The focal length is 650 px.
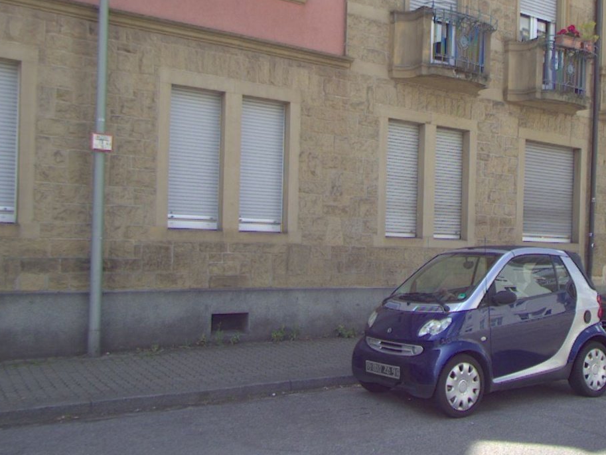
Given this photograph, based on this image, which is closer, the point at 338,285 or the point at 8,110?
the point at 8,110

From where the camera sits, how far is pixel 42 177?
8013 millimetres

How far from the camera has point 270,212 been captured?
9654mm

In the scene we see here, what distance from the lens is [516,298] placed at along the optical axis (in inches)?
275

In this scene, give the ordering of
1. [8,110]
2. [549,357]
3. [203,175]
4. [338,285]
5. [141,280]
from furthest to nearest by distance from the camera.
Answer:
1. [338,285]
2. [203,175]
3. [141,280]
4. [8,110]
5. [549,357]

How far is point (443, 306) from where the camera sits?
19.5 feet

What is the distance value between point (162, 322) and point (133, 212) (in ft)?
4.59

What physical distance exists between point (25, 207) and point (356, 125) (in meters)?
4.79

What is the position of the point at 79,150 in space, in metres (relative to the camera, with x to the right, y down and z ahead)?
(-2.69, -0.89, 8.19)

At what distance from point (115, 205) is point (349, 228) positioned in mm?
3492

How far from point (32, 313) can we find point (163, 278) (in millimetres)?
1588

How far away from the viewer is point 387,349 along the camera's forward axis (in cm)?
625

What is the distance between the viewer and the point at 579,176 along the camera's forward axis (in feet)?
41.4

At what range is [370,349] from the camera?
6.37 metres

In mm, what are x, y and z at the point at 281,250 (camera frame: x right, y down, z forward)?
(-293, 329, 9518)

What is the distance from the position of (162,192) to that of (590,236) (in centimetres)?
870

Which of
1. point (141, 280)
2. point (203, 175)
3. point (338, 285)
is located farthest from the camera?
point (338, 285)

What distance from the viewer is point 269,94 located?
944 cm

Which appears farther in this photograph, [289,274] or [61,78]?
[289,274]

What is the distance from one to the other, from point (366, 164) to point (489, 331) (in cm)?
467

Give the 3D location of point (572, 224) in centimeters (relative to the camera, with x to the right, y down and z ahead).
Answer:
(538, -5, 1264)

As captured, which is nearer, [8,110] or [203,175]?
[8,110]

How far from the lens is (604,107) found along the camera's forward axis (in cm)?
1269
